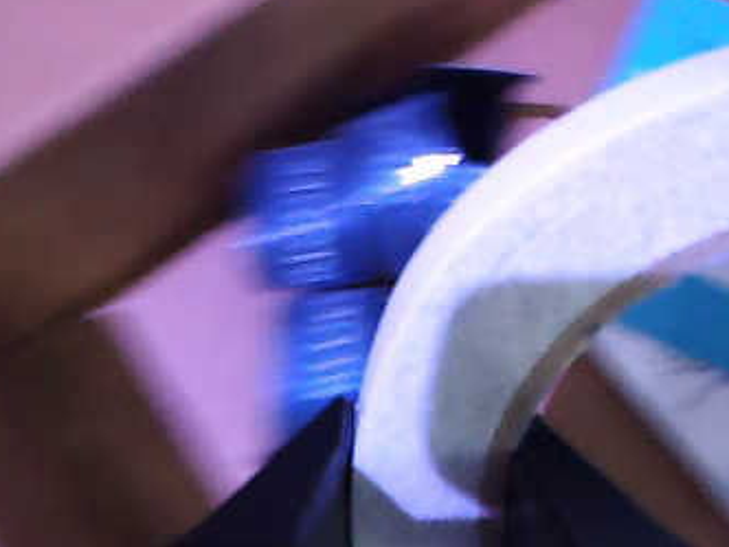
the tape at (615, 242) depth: 11.3 cm
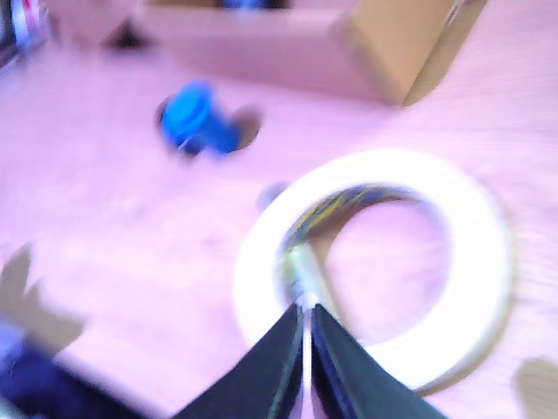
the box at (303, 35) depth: 25.4 cm
